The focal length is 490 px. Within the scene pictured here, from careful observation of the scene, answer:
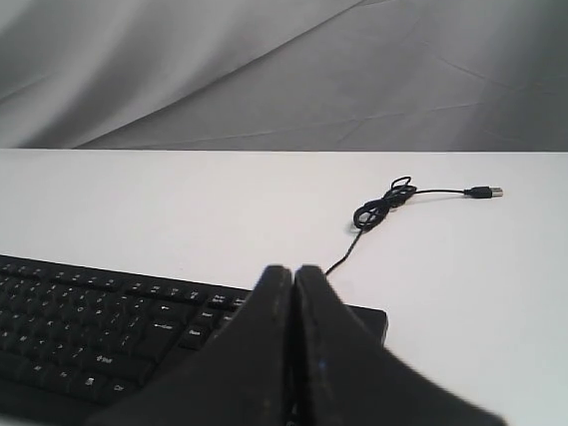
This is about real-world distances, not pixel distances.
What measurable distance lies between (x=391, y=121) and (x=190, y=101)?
1.554 ft

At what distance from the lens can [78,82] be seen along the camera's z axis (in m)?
1.142

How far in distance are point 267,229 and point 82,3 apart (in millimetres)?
815

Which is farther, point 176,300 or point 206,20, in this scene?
point 206,20

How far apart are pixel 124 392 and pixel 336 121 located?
2.957 ft

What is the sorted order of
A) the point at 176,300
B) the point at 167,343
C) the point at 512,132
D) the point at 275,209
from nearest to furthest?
the point at 167,343 < the point at 176,300 < the point at 275,209 < the point at 512,132

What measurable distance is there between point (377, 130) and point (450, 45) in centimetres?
23.4

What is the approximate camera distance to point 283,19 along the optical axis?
3.381 feet

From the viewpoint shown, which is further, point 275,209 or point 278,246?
point 275,209

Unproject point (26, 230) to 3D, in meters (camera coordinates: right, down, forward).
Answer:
(-0.304, 0.021, 0.590)

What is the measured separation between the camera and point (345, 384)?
0.217 feet

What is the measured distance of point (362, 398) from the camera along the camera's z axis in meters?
0.062

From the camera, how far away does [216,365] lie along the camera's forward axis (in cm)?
7.3

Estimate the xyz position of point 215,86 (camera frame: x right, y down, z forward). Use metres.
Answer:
(-0.160, -0.295, 1.132)

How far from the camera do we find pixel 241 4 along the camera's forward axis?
102.2 cm

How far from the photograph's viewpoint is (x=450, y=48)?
100.3 cm

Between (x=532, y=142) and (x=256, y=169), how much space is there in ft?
2.219

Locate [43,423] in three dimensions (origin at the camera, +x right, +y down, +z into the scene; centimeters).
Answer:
(-15.9, 13.9, 33.7)

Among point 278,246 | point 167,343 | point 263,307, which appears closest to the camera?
point 263,307

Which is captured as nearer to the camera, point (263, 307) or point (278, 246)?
point (263, 307)

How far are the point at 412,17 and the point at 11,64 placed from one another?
910 millimetres

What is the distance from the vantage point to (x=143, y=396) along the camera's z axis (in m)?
0.063

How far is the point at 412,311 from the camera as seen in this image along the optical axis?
0.408m
